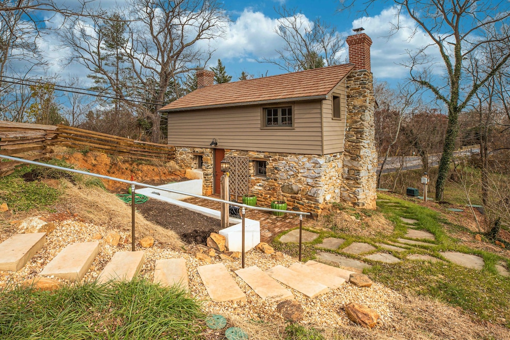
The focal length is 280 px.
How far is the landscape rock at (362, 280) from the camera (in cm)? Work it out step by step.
Opposite edges: (349, 278), (372, 282)
True size ≈ 33.1 cm
Size in the image = √((372 − 349)² + (282 − 278)²) = 23 px
Depth = focal length × true size ÷ size in the image = 280 × 33.1 ÷ 23 = 403.0 cm
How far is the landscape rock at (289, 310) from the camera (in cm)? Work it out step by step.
Opposite edges: (277, 310), (303, 310)
True size ≈ 27.1 cm
Size in the image = 303 − 277 = 26 px
Depth = focal length × true size ÷ size in the image = 280 × 27.1 ÷ 26 = 291.8 cm
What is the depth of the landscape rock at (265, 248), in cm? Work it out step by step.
Opposite edges: (258, 243), (273, 252)
True size ≈ 37.5 cm
Size in the image = √((273 − 258)² + (252 − 243)²) = 17 px
Depth = focal length × true size ÷ size in the image = 280 × 37.5 ÷ 17 = 617.6 cm
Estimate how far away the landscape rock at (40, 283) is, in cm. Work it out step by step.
Opposite edges: (22, 283), (63, 284)
True size ≈ 35.7 cm
Size in the image = √((63 − 22)² + (284 − 283)²) = 41 px
Depth = focal length × true size ÷ size in the image = 280 × 35.7 ÷ 41 = 243.8 cm
